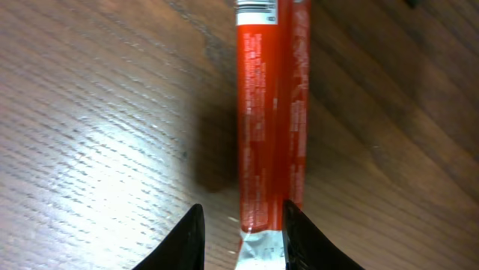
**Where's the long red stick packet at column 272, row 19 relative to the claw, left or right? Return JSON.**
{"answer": "right"}

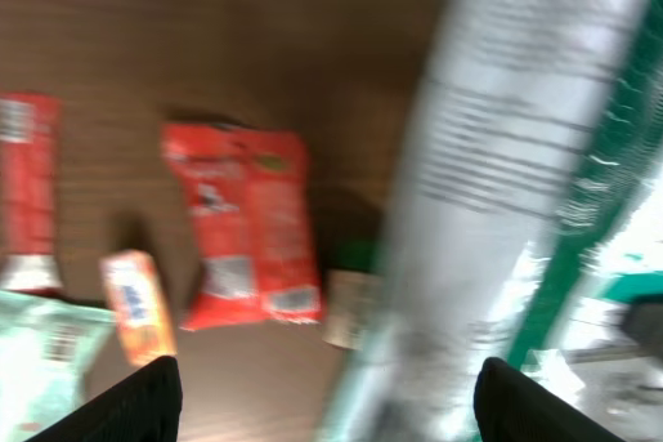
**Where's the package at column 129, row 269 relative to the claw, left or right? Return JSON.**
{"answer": "left"}

